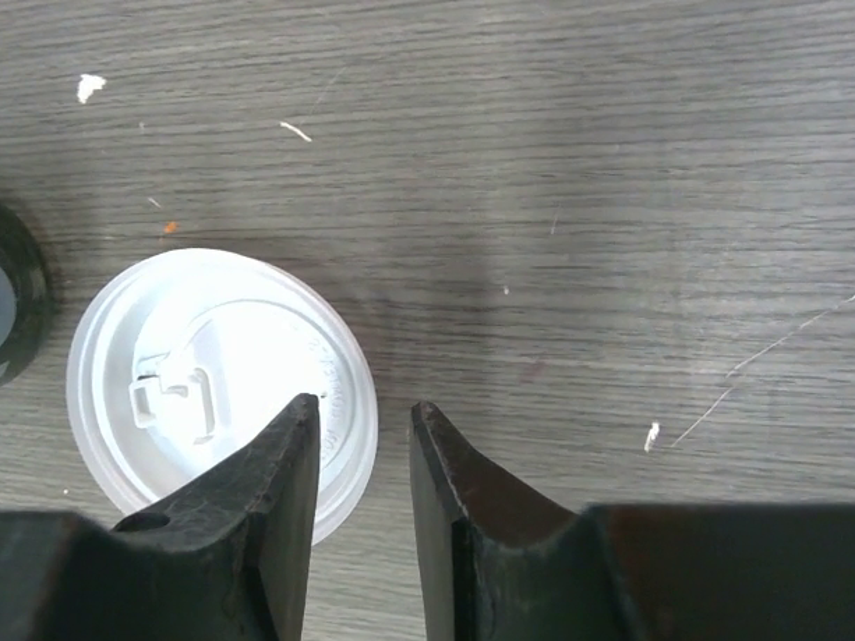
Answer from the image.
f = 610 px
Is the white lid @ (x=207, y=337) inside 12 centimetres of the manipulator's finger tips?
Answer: yes
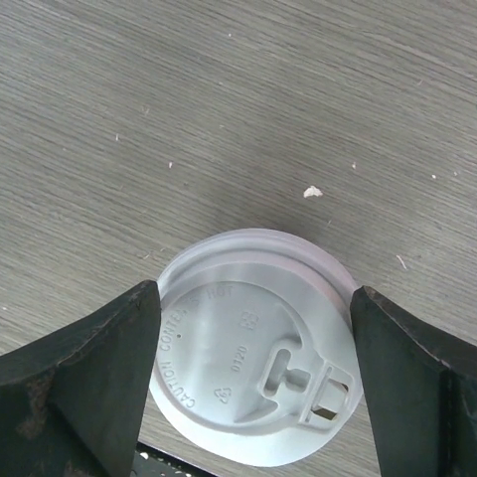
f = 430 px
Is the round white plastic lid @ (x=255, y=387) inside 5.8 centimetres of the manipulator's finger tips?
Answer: yes
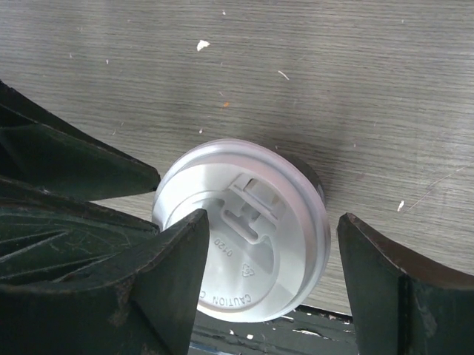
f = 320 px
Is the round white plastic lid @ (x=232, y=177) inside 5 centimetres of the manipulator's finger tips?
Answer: yes
